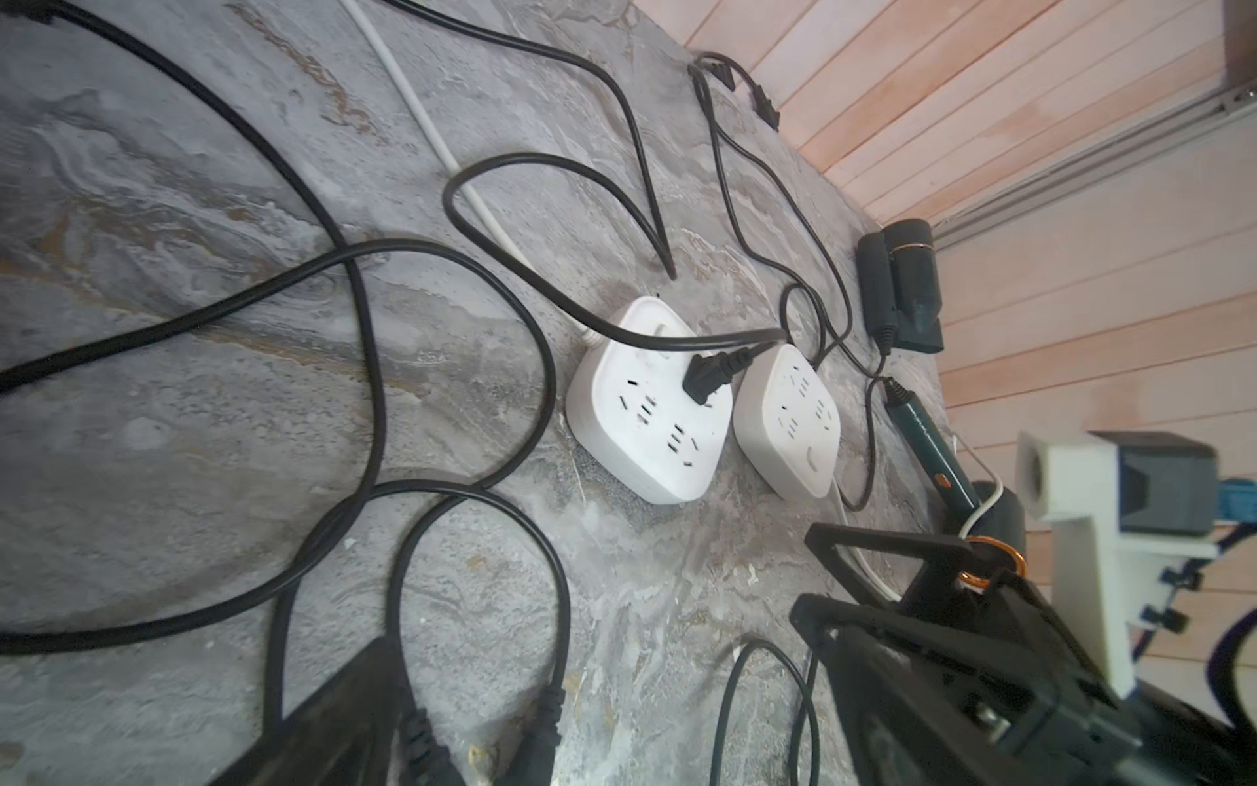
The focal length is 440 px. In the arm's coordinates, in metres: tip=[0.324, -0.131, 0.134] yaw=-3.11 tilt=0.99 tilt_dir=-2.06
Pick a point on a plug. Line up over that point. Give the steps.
Plug: pixel (539, 735)
Where the gripper would land: (445, 612)
Offset right in the picture ~ 0.040 m
Offset up in the picture ~ -0.044 m
Picture right, in the arm's axes = (cos(yaw), sin(yaw)) = (cos(-3.11), sin(-3.11)) = (-1.000, -0.032)
Picture up, in the arm's axes = (-sin(yaw), cos(yaw)) = (0.032, -1.000)
Move = offset right * picture right + offset up * picture up = 0.040 * (-1.000, -0.032) + (-0.044) * (0.032, -1.000) = (-0.041, 0.043) m
New position = tip + move = (0.324, -0.131) + (-0.041, 0.043) = (0.283, -0.088) m
Distance to move = sqrt((-0.041)**2 + 0.043**2) = 0.059 m
Lined up before moving (within 0.02 m)? 0.059 >= 0.02, so no
